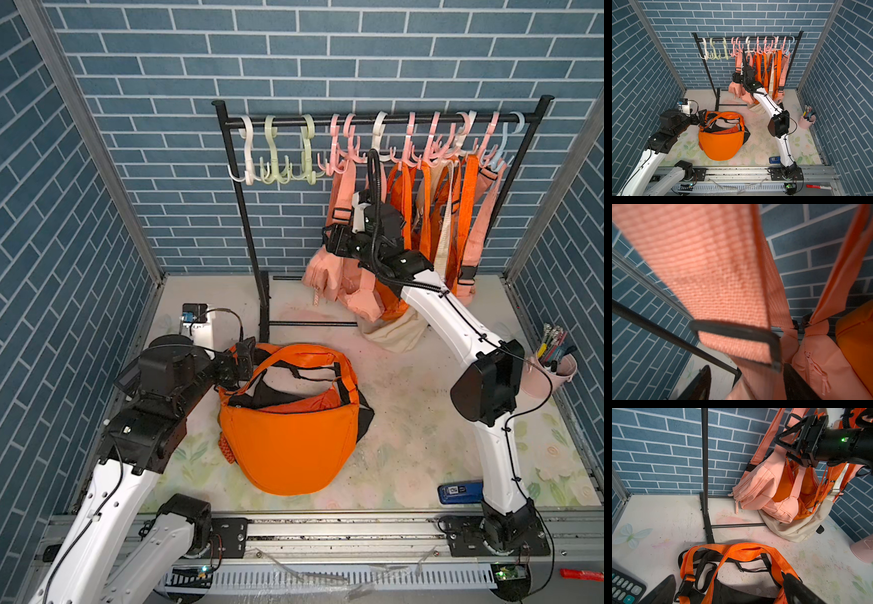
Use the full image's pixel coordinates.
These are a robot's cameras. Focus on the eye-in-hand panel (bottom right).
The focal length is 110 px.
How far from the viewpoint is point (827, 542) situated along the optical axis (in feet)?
1.992

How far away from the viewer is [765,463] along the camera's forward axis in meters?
0.348

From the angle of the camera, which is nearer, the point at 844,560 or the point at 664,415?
the point at 664,415

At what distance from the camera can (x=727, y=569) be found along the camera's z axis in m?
0.366

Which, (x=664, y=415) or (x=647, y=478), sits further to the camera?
(x=647, y=478)

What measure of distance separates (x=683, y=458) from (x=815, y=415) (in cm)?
43.9

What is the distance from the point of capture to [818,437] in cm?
23.5

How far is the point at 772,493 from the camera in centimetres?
37.0

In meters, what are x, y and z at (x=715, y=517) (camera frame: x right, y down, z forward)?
(-0.128, 0.053, 0.500)

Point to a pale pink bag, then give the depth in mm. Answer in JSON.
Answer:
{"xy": [759, 488], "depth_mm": 378}

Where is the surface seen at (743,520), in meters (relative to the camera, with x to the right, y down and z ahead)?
(0.001, 0.067, 0.536)

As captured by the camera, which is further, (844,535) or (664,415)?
(844,535)

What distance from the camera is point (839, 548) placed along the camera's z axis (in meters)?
0.606

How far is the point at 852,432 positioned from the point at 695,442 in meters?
0.437

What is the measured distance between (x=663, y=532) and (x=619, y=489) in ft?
0.916

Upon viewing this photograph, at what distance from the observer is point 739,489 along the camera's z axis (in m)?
0.452

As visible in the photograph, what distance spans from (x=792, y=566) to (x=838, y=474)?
0.348 meters

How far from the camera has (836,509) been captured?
2.669 feet
